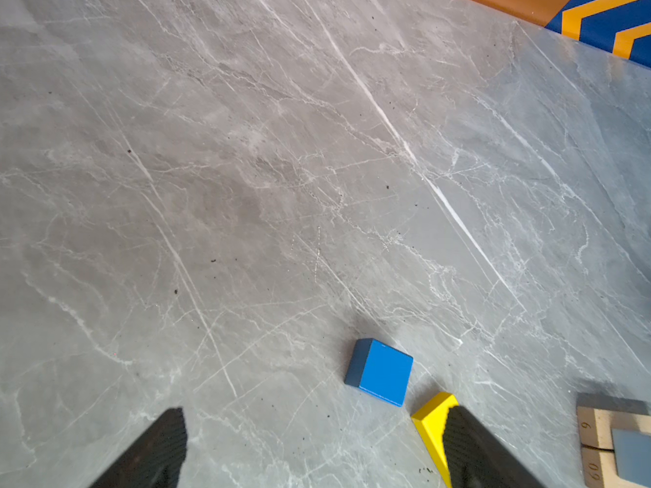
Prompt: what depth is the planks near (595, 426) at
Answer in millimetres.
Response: Looks like 252 mm.

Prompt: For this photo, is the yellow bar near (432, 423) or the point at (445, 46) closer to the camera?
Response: The yellow bar near (432, 423), by the look of it.

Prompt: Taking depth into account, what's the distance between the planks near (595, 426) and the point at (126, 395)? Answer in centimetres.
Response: approx 32.7 cm

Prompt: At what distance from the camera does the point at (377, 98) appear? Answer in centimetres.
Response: Roughly 30.3 cm.

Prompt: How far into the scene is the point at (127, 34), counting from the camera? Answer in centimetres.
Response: The depth is 25.6 cm.

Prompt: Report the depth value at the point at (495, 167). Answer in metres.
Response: Maybe 0.316 m.

